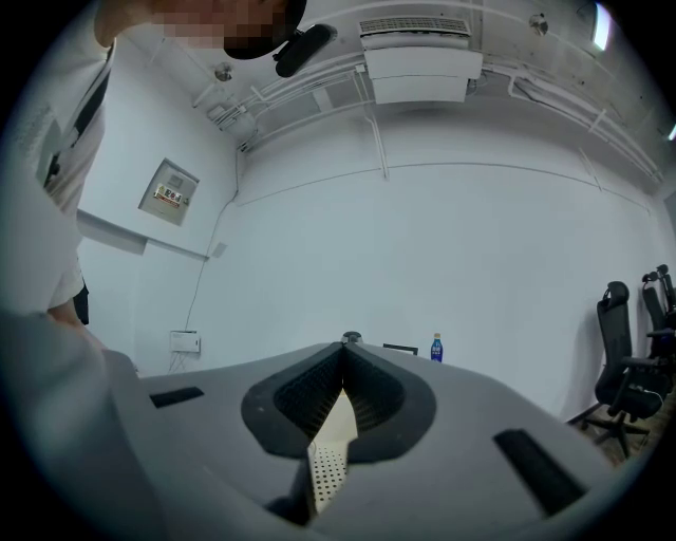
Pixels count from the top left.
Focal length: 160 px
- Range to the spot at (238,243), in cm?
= 146.6
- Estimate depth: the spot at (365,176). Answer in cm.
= 114.4
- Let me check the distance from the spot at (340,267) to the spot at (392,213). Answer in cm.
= 49.8
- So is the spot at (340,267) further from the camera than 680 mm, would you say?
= Yes
